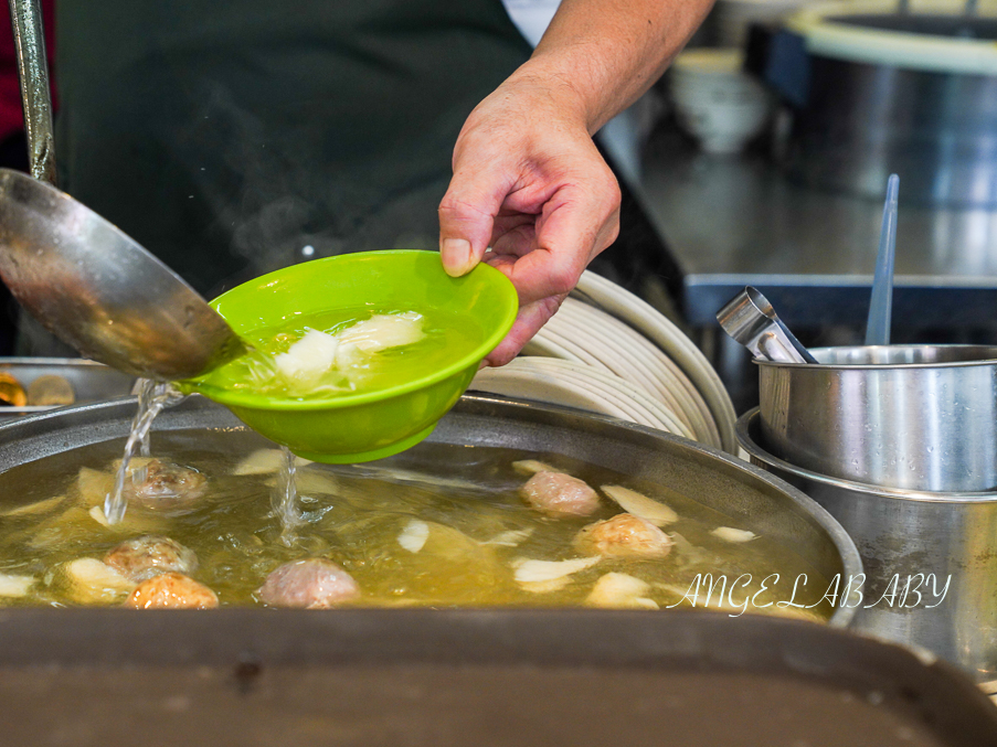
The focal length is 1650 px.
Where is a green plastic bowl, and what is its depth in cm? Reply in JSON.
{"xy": [379, 406], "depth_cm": 65.6}
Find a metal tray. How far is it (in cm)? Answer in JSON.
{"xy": [21, 370], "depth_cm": 92.8}
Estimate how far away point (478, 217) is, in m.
0.726
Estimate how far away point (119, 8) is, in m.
1.072
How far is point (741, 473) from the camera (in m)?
0.719
